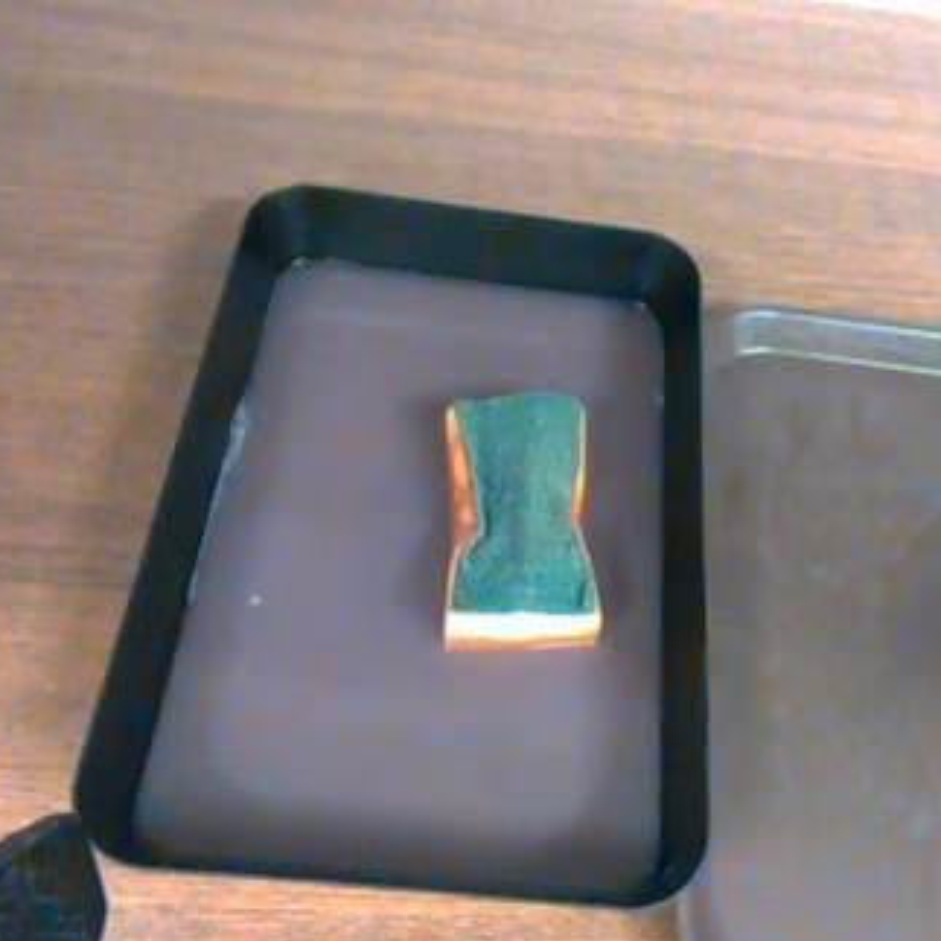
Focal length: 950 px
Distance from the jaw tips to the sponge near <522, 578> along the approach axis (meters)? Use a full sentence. The gripper's remaining advance to be level with the sponge near <522, 578> is 0.217 m.
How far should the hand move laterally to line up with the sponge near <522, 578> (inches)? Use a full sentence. Measured left/right from the fingertips, the sponge near <522, 578> sits 0.7 in to the left.
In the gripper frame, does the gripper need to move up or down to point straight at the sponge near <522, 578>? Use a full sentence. In gripper coordinates, the vertical direction toward the sponge near <522, 578> is down.
